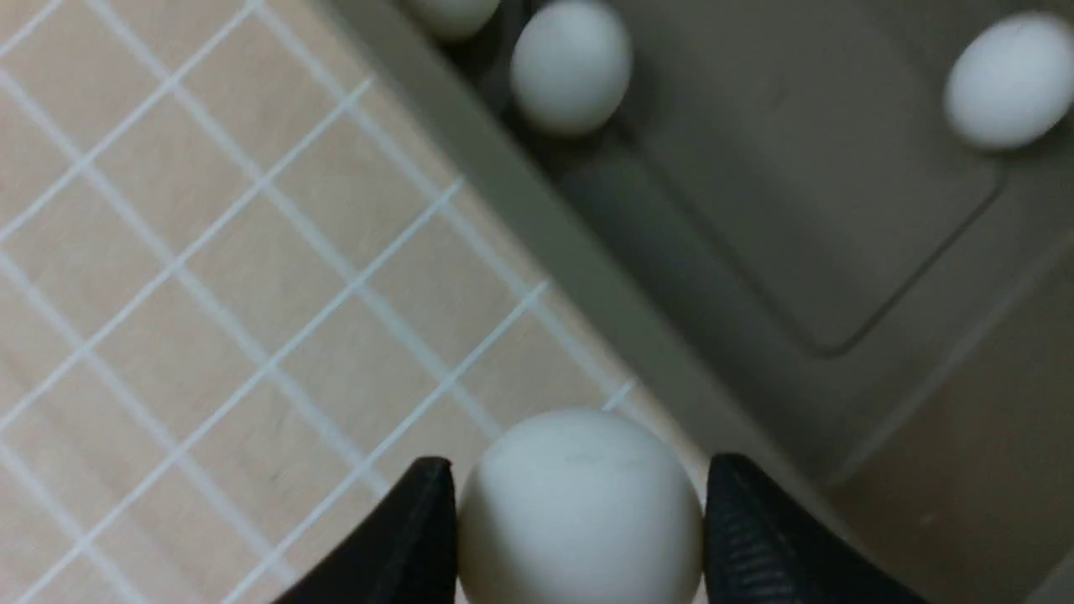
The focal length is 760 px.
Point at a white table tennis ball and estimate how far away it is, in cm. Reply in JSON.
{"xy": [580, 508], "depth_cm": 10.0}
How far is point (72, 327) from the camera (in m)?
0.263
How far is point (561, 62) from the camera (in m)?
0.242
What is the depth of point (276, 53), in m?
0.275
